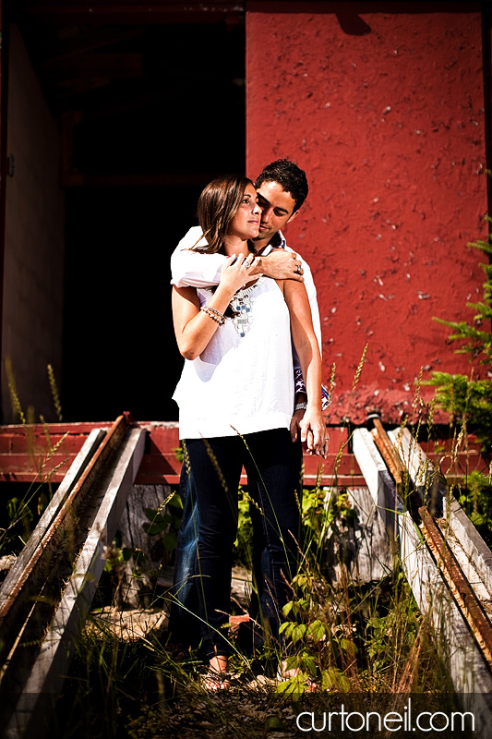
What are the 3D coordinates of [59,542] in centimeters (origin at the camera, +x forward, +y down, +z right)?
(275, 67, -72)

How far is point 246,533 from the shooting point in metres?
3.89

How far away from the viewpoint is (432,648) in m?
2.13

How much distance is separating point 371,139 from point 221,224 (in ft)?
7.05

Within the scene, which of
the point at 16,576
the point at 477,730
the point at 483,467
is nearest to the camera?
the point at 477,730

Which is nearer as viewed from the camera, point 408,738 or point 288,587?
point 408,738

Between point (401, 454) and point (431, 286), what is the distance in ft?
4.02

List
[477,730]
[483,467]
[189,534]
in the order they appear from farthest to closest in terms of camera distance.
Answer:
[483,467], [189,534], [477,730]

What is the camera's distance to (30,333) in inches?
235

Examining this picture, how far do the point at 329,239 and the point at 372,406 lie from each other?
1.07m

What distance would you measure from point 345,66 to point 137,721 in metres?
3.90

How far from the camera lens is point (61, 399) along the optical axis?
25.6 feet

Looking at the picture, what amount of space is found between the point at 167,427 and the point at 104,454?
2.17ft

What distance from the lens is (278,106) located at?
4496 millimetres

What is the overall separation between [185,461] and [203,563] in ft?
1.24

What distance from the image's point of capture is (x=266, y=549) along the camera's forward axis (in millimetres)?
2617

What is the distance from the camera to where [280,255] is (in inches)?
111

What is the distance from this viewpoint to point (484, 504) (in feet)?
11.0

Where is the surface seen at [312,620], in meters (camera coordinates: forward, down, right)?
(2.42, 0.85, 0.23)

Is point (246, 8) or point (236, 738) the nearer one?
point (236, 738)

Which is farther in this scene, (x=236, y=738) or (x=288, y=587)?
(x=288, y=587)

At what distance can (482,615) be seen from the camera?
2.26 m

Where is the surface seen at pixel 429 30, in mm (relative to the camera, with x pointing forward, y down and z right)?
(4516, -2147, 1163)
